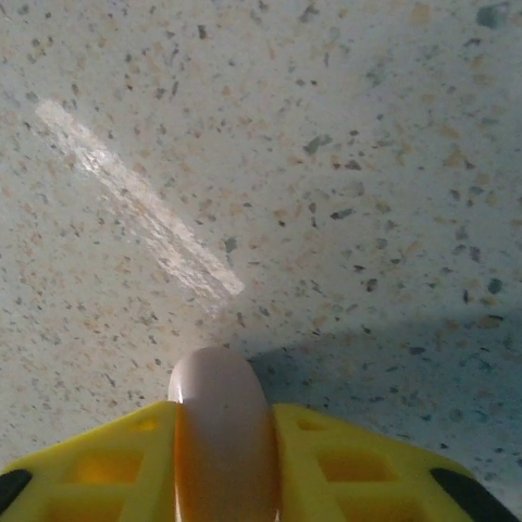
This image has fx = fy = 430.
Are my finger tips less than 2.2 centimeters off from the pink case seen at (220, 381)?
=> Yes.
